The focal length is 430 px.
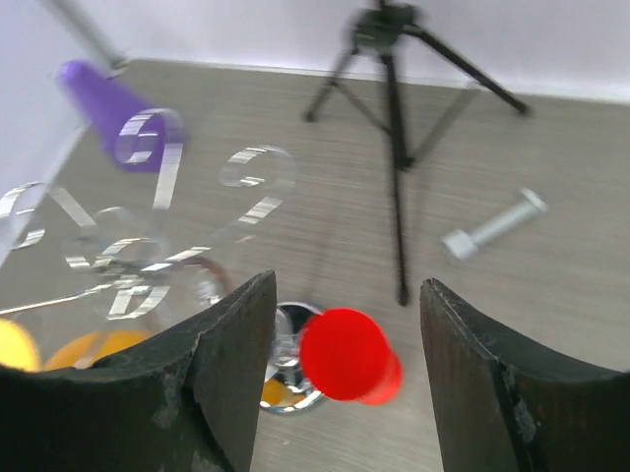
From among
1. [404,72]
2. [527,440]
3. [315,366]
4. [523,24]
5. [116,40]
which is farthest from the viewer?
[116,40]

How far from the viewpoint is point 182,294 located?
649 millimetres

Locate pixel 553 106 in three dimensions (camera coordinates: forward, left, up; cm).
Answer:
(61.1, -36.1, 19.6)

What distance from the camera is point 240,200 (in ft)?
2.27

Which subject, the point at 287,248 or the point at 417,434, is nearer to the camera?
the point at 417,434

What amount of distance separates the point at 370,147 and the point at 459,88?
17.6 centimetres

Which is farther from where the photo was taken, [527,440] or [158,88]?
[158,88]

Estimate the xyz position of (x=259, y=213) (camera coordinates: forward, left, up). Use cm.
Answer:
(67.2, 8.5, 3.4)

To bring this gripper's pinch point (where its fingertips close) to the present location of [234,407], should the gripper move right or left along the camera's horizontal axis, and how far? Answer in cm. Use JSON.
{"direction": "left", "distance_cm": 3.0}

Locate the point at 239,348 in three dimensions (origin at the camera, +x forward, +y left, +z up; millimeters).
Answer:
(108, 19, -28)

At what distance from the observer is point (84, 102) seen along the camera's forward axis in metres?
0.64

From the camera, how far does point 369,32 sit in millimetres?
394

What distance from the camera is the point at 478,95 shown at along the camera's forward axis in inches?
25.77

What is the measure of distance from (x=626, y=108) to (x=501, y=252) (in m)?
0.29

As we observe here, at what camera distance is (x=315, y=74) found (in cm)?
76.7

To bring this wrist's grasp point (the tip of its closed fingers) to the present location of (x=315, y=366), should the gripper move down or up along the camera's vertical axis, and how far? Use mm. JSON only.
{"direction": "down", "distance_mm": 100}

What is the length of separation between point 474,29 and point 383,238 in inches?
13.04

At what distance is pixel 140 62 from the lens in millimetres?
913

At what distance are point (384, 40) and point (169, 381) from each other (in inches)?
15.41

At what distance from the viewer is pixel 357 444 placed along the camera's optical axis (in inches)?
19.57

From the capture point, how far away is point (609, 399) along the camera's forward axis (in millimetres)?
42

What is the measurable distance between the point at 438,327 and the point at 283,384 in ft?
1.48

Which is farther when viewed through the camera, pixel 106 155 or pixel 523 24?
pixel 106 155

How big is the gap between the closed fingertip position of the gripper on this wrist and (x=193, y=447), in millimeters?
80

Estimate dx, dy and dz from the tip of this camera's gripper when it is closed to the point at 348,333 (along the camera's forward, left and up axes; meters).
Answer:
(0.239, -0.021, -0.072)

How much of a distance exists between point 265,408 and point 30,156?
0.69 m

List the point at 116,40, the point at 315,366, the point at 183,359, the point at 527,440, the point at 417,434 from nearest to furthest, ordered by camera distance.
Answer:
the point at 527,440, the point at 183,359, the point at 315,366, the point at 417,434, the point at 116,40
